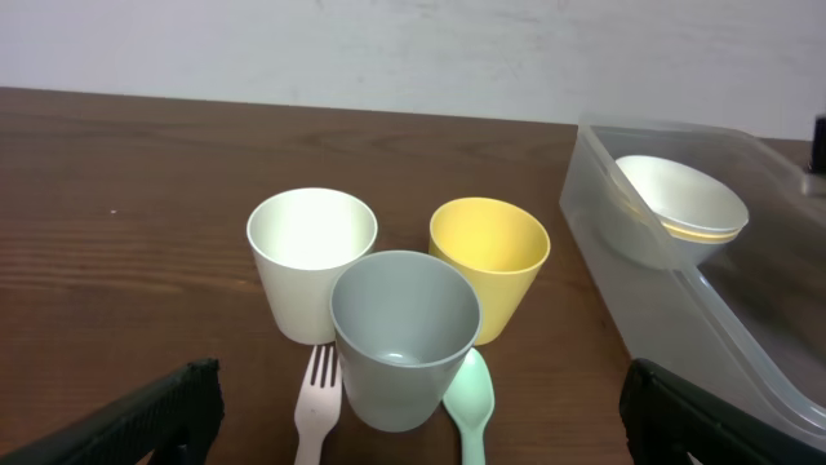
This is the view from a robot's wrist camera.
- What distance along the pointing axis separates the jaws from the fork? Reply in plain English.
- The forward offset of the fork from the gripper's fingertips along the approach axis is 0.112 m.
- What distance along the pointing axis separates the jaws from the container @ column 720, row 318? Reply in plain English.
- The forward offset of the container @ column 720, row 318 from the gripper's fingertips along the approach axis is 0.102 m.
- Do we move right or left to line up with the fork? Reply in plain English.
- To line up with the fork, the gripper must shift left.
- Looking at the image, how far left or right of the fingertips is the container @ column 720, row 318? Reply in plain English.
- Relative to the jaws, the side-to-side position of the container @ column 720, row 318 is 0.157 m right.
